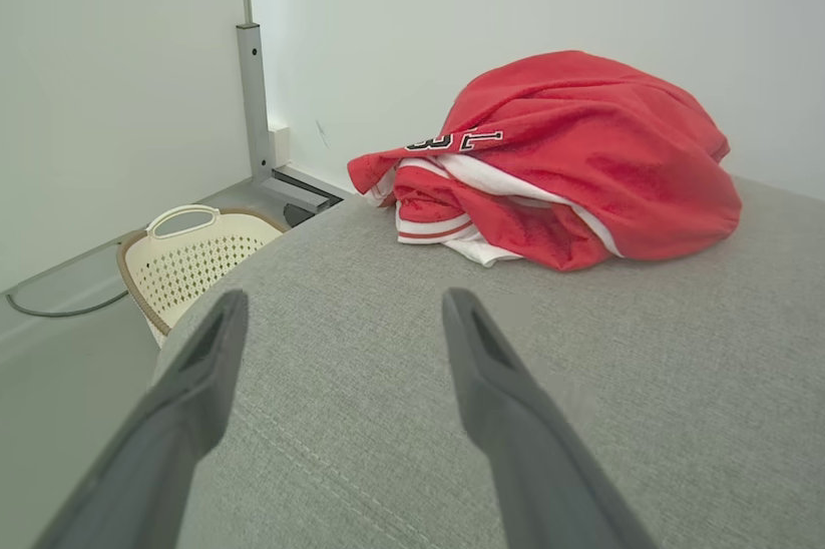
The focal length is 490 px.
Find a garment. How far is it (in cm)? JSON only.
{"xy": [559, 161], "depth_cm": 29.0}
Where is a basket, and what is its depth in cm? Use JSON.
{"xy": [198, 254], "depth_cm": 82.4}
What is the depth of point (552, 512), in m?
0.067
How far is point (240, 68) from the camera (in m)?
0.924
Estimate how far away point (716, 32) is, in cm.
54.5
